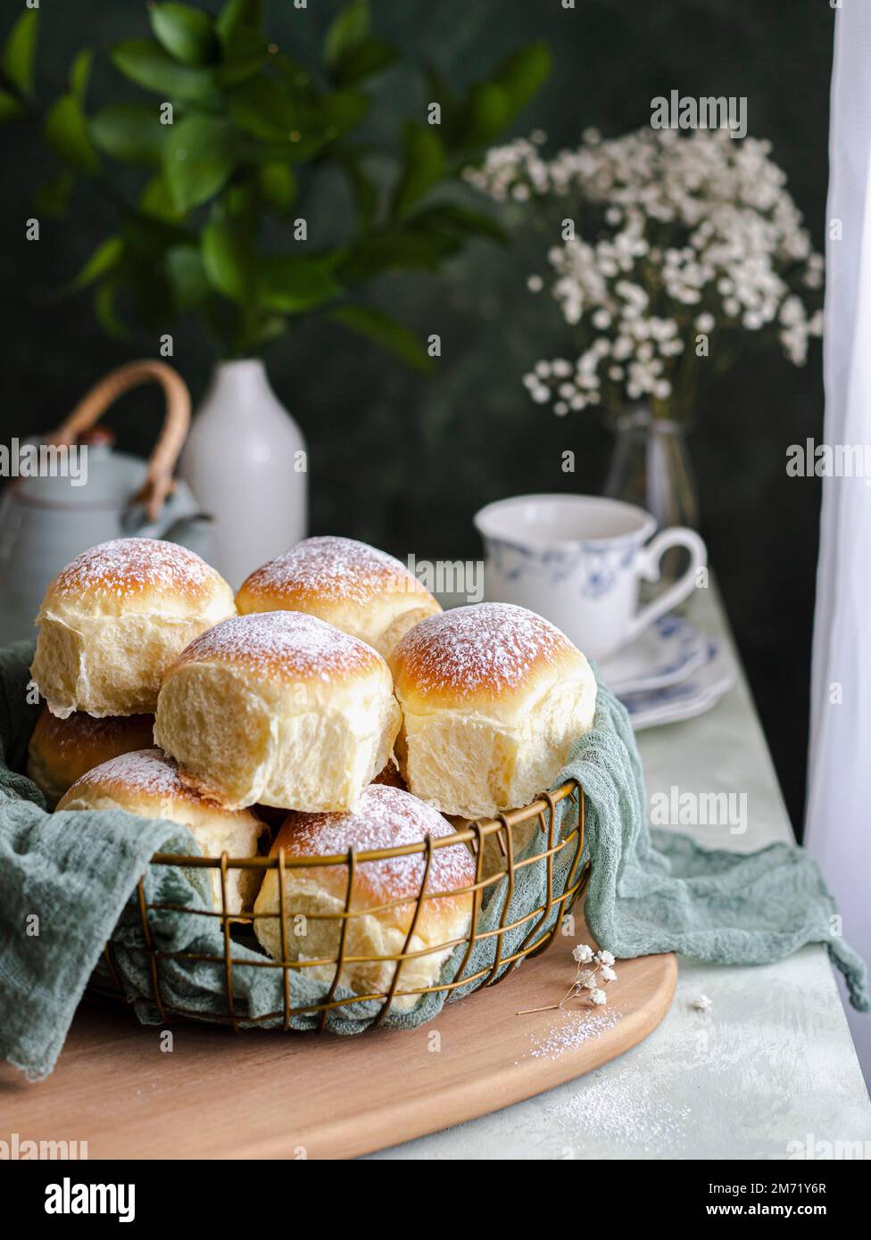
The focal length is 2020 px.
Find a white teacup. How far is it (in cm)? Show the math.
Position in the image: (582, 565)
Opposite edges: (477, 530), (692, 591)
Size in the image = √((692 − 477)² + (591 − 530)²) = 223 px
Real size ≈ 10.3 cm
Depth = focal length × real size ÷ size in the image = 2020 × 10.3 ÷ 223 = 93.3 cm
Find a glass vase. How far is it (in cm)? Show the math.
Position in the image: (654, 474)
Opposite edges: (634, 407), (679, 574)
Size in the image = √((679 − 634)² + (574 − 407)²) = 173 px
Real size ≈ 9.3 cm
Depth = focal length × real size ÷ size in the image = 2020 × 9.3 ÷ 173 = 108.6 cm
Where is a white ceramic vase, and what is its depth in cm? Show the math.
Position in the image: (247, 467)
Opposite edges: (237, 363), (254, 566)
Size in the image = √((254 − 237)² + (566 − 363)²) = 204 px
Real size ≈ 10.9 cm
Depth = focal length × real size ÷ size in the image = 2020 × 10.9 ÷ 204 = 107.9 cm
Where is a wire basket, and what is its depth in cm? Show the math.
Position in the image: (483, 893)
Opposite edges: (92, 986), (587, 863)
Size in the image = √((587 − 92)² + (986 − 863)²) = 510 px
Real size ≈ 17.6 cm
Depth = focal length × real size ÷ size in the image = 2020 × 17.6 ÷ 510 = 69.7 cm
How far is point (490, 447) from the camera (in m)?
1.23
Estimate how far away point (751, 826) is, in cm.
86.5
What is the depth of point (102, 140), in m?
1.06
